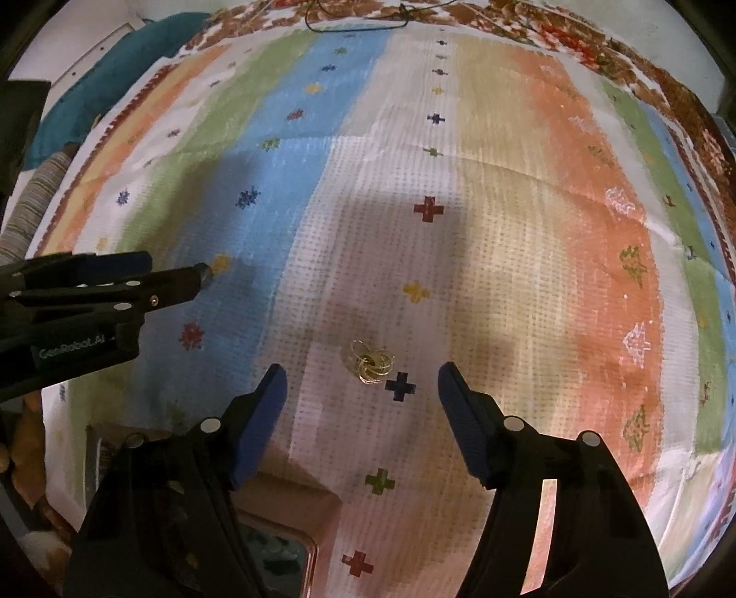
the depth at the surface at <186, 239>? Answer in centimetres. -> 19.6
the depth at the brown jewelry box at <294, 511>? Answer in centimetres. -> 9.7
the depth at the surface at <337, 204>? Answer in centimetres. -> 19.0
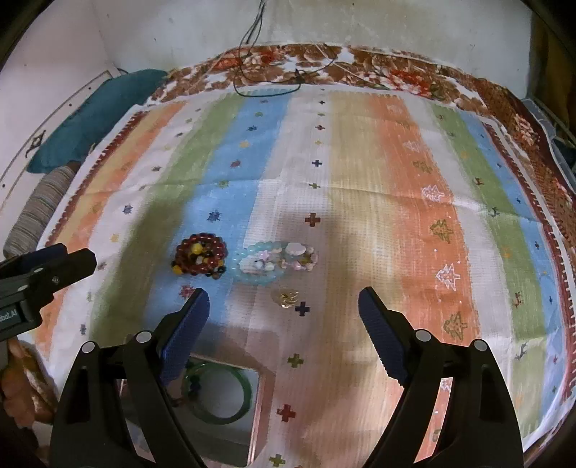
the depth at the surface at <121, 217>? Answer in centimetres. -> 32.6
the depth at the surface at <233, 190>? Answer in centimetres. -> 33.1
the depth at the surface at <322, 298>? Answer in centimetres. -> 23.1
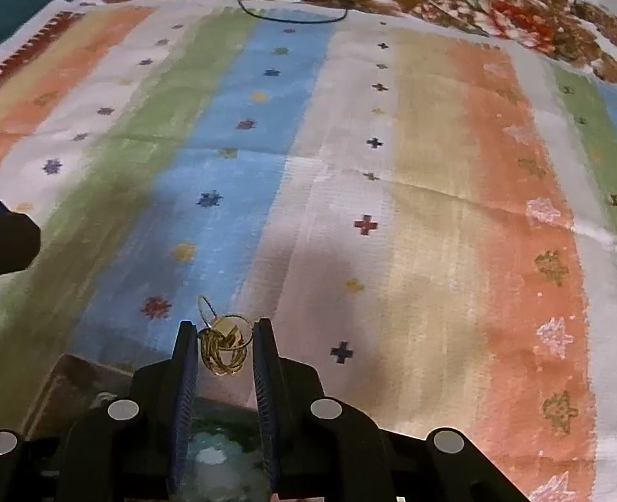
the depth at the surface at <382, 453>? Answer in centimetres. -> 7.1
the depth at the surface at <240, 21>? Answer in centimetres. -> 57.8
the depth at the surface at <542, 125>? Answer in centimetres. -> 46.4
